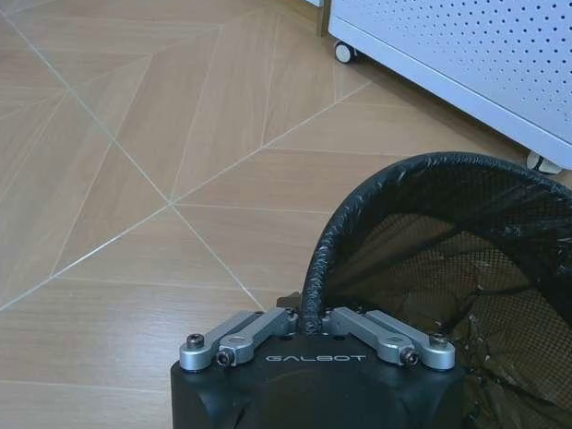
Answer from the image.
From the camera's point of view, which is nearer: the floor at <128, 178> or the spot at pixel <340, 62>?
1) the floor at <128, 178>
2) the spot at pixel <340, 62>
1) the floor at <128, 178>
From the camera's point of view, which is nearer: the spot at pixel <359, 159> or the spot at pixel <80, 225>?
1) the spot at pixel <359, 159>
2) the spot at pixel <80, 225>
2) the spot at pixel <80, 225>
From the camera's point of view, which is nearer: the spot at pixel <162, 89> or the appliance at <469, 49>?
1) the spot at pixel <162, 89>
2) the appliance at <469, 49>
2) the appliance at <469, 49>
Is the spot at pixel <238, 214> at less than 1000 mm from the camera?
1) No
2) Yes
2) Yes
